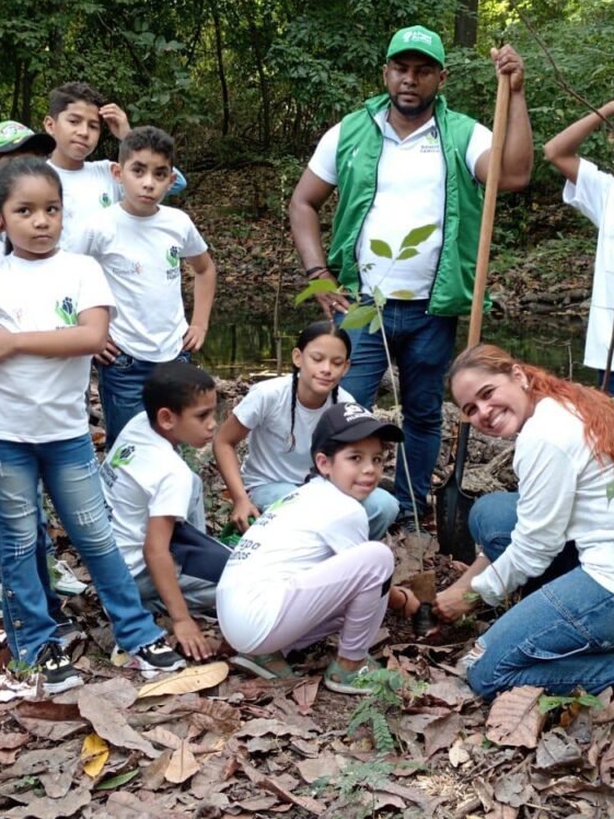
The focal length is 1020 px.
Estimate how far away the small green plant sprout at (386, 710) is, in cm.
294.3
